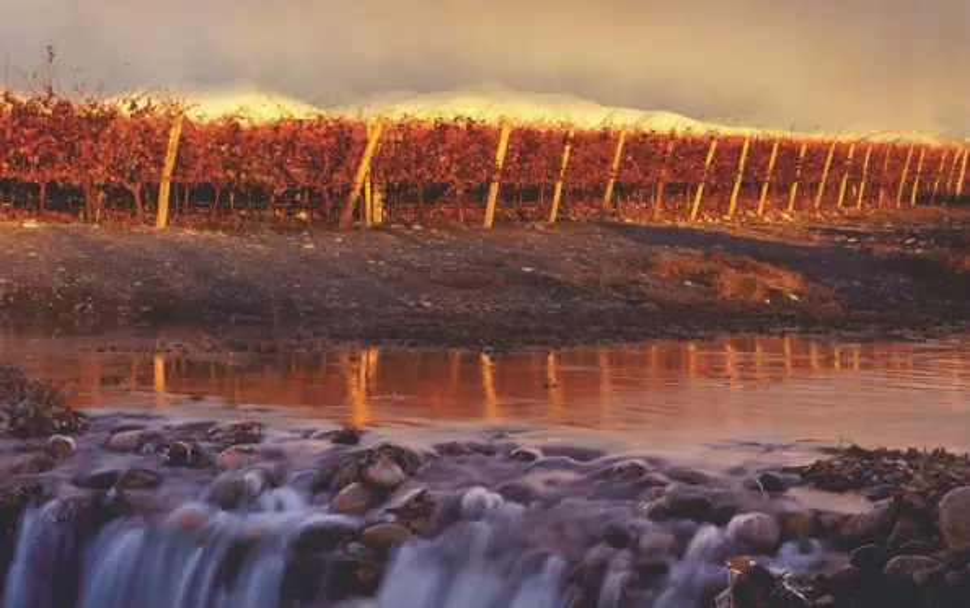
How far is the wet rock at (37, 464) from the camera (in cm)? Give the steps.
Edge pixels: (21, 471), (57, 459)
Real size: about 27.0 cm
Size in pixels = sqrt((57 - 21)^2 + (471 - 459)^2) = 38 px
Focal length: about 1390 px
Distance = focal length * real size / size in pixels = 1390 * 27.0 / 38 = 987.6 cm
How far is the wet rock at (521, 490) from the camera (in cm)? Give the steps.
Edge pixels: (498, 486), (540, 497)
Real size: about 27.6 cm
Size in pixels = sqrt((540 - 498)^2 + (497 - 486)^2) = 43 px
Distance = focal length * real size / size in pixels = 1390 * 27.6 / 43 = 892.2 cm
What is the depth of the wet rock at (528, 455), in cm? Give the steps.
Edge pixels: (508, 454), (543, 456)
Real size: about 24.2 cm
Size in pixels = sqrt((543 - 508)^2 + (456 - 454)^2) = 35 px
Distance = focal length * real size / size in pixels = 1390 * 24.2 / 35 = 961.1 cm
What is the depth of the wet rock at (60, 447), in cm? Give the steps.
Edge pixels: (44, 446), (76, 446)
Real size: about 23.7 cm
Size in pixels = 76 - 44 = 32 px
Distance = focal length * real size / size in pixels = 1390 * 23.7 / 32 = 1029.5 cm
